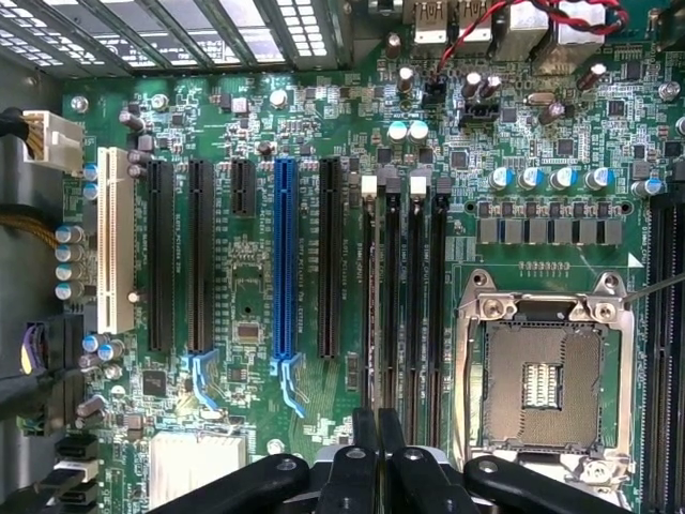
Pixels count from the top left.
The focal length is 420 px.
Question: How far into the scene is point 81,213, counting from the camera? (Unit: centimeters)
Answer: 20.8

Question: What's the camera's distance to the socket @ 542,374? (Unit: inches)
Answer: 7.4

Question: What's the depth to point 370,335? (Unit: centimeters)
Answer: 19.4

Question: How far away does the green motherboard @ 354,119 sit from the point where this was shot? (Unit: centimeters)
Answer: 19.5

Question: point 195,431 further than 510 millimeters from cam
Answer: No.

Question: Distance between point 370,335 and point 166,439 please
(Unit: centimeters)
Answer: 10.9

